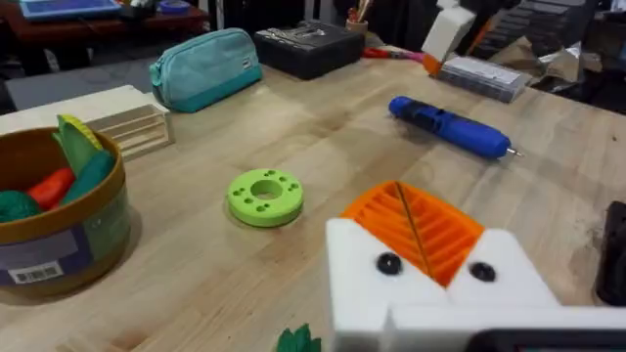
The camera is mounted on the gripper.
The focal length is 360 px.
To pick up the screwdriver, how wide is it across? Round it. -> 5 centimeters
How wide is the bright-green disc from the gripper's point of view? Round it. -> 9 centimeters
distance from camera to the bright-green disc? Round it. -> 44 centimeters
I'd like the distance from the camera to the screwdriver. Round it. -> 54 centimeters
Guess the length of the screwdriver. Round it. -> 22 centimeters
